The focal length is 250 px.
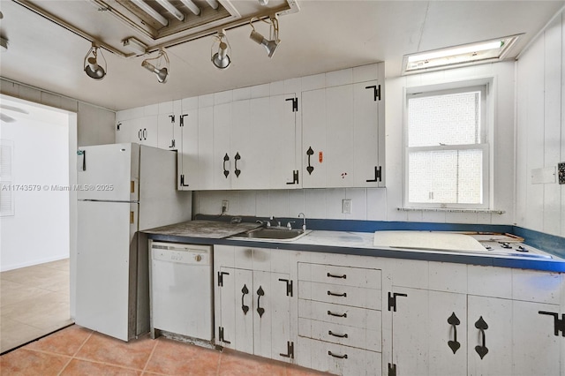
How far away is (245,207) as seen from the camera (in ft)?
8.99

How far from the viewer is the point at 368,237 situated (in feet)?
6.75

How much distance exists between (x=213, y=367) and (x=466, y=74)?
3.09 metres

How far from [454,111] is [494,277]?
55.8 inches

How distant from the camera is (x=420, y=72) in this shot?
84.4 inches

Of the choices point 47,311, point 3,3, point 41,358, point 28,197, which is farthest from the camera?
point 28,197

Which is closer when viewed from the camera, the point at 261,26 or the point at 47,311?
the point at 261,26

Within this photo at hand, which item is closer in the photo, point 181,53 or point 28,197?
point 181,53

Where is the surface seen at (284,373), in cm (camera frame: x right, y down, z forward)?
(2, 136, 180)

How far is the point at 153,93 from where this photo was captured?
8.33 ft

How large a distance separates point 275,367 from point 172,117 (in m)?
2.61

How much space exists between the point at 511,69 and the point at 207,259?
2.86 metres

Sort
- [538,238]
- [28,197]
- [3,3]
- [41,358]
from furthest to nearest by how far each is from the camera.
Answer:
[28,197]
[41,358]
[538,238]
[3,3]

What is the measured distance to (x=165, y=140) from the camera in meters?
2.78

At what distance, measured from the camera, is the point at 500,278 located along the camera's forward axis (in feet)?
4.67

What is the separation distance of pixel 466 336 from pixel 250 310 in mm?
1444

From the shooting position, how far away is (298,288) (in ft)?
5.96

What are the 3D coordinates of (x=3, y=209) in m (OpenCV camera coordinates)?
(-4.57, 0.35, 4.04)

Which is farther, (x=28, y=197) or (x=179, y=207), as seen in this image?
(x=28, y=197)

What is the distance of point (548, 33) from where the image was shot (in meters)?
1.51

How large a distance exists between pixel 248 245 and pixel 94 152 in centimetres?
174

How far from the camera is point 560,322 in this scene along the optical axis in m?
1.33

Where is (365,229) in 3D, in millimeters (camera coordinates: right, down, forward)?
(767, 389, 2287)
